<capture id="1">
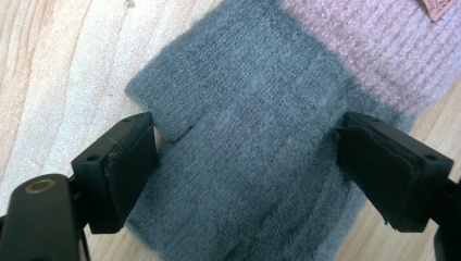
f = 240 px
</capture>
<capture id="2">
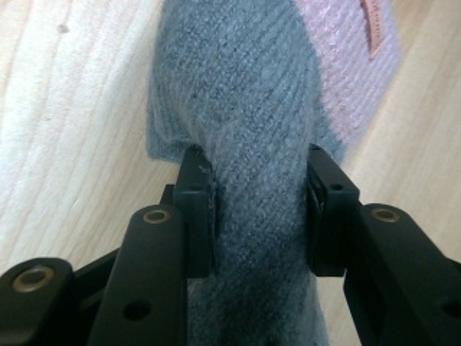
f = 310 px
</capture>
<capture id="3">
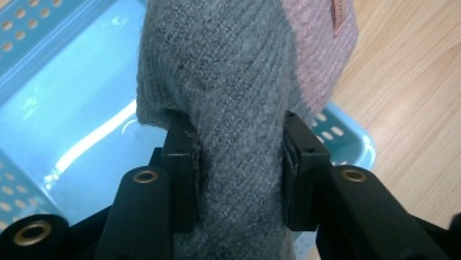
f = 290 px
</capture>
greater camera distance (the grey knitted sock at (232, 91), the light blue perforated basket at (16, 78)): the light blue perforated basket
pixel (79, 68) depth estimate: 268 millimeters
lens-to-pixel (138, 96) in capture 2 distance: 144 millimeters
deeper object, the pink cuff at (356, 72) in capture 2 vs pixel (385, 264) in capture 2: the pink cuff at (356, 72) in capture 2
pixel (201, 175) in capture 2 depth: 86 millimeters
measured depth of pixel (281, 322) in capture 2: 86 millimeters
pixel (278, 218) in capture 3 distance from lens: 87 millimeters
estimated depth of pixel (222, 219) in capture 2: 86 millimeters
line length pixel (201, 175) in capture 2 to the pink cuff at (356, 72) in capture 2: 71 millimeters
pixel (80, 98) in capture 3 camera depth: 263 millimeters
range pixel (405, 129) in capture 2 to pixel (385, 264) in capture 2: 126 millimeters
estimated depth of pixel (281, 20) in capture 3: 91 millimeters
